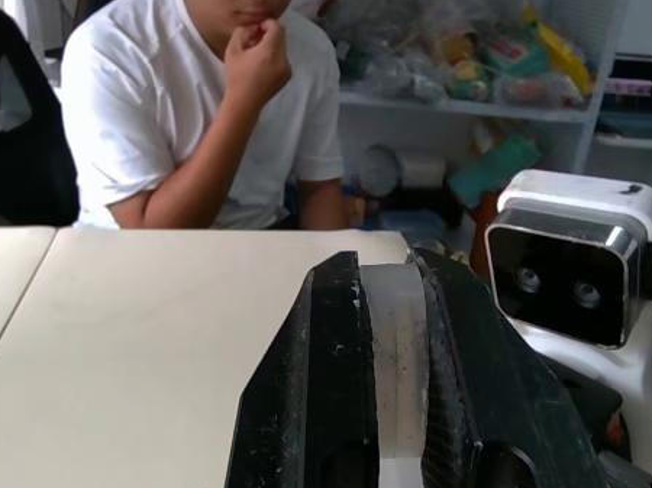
1. Between the surface at (x=248, y=57) and the surface at (x=80, y=439), what's closest to the camera?
Options: the surface at (x=248, y=57) | the surface at (x=80, y=439)
the surface at (x=80, y=439)
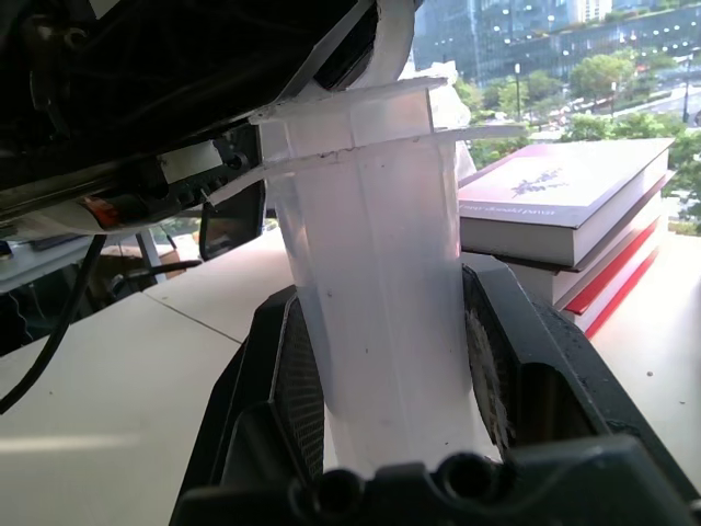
2. Between the surface at (x=547, y=364) and the surface at (x=427, y=397), what's closest to the camera?
Options: the surface at (x=547, y=364) | the surface at (x=427, y=397)
the surface at (x=547, y=364)
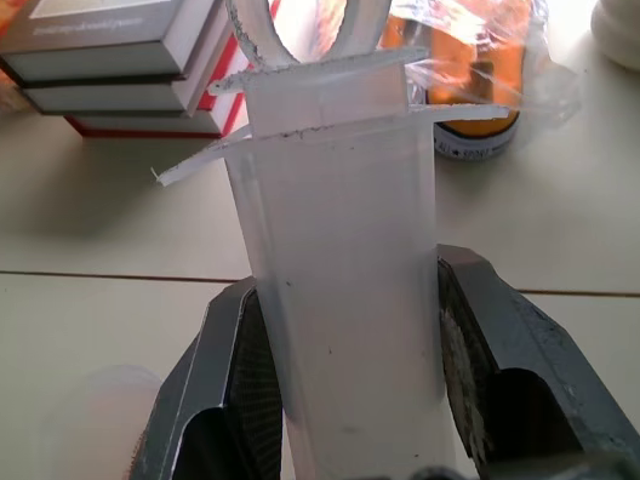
3. Between the surface at (x=66, y=107) and the surface at (x=133, y=7), what's closest to the camera?
Options: the surface at (x=133, y=7) | the surface at (x=66, y=107)
the surface at (x=133, y=7)
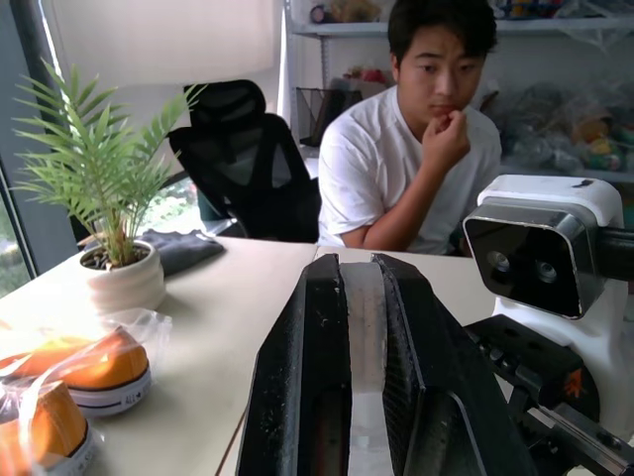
4. Between the surface at (x=82, y=165) and the surface at (x=421, y=34), what's closest to the camera?
Options: the surface at (x=421, y=34) | the surface at (x=82, y=165)
the surface at (x=82, y=165)
